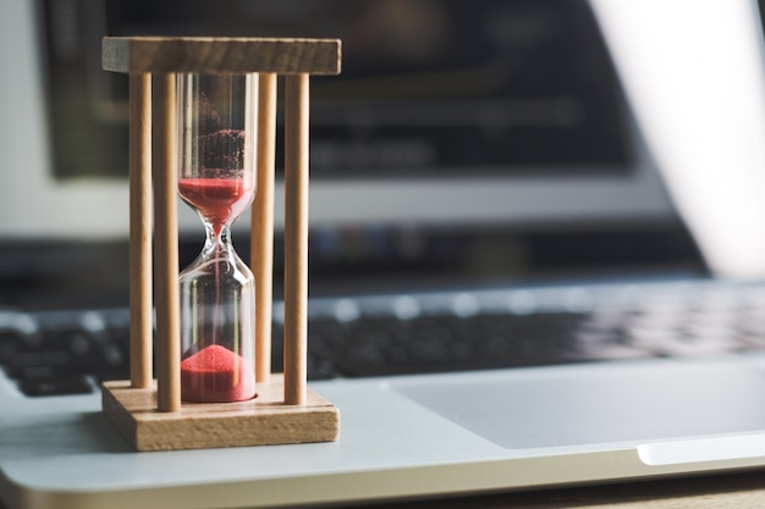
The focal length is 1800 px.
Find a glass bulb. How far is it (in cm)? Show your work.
Pixel: (216, 209)
Edges: (216, 75), (216, 402)
Apparent size = 402 - 75 = 327 px
True size ≈ 8.3 cm
Depth = focal length · true size / apparent size = 1800 · 8.3 / 327 = 45.7 cm
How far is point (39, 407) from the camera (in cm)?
47.1
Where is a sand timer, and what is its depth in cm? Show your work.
Pixel: (215, 286)
Edges: (215, 443), (219, 40)
Apparent size = √((219 - 215)² + (443 - 40)²) = 403 px
True size ≈ 10.1 cm
Depth = focal length · true size / apparent size = 1800 · 10.1 / 403 = 45.1 cm
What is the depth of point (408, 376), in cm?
52.4
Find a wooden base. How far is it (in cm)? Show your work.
Pixel: (219, 419)
Edges: (104, 411), (339, 421)
Apparent size = √((339 - 104)² + (421 - 411)²) = 235 px
True size ≈ 5.7 cm
Depth = focal length · true size / apparent size = 1800 · 5.7 / 235 = 43.7 cm
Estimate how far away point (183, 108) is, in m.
0.452
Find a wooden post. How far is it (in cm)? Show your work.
Pixel: (166, 244)
Edges: (164, 73), (169, 410)
Apparent size = √((169 - 164)² + (410 - 73)²) = 337 px
True size ≈ 8.1 cm
Depth = focal length · true size / apparent size = 1800 · 8.1 / 337 = 43.3 cm
